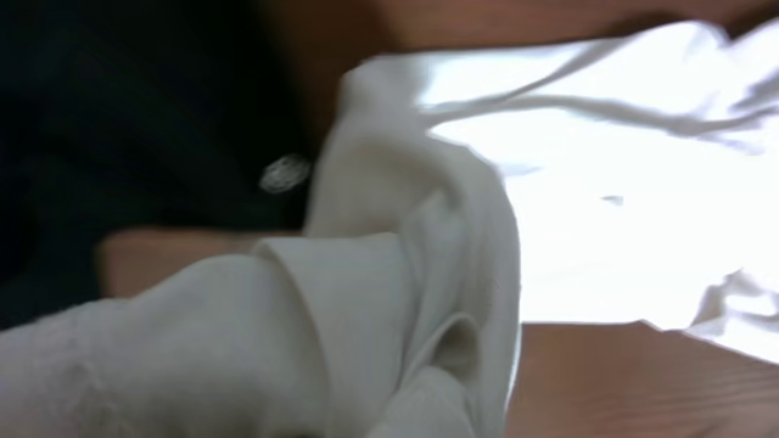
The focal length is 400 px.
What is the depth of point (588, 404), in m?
0.292
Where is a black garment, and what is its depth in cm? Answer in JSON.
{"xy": [150, 121], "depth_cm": 19.8}
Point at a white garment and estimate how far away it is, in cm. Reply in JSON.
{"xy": [621, 125], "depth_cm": 26.3}
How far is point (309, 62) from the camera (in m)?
0.222
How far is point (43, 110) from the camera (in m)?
0.183
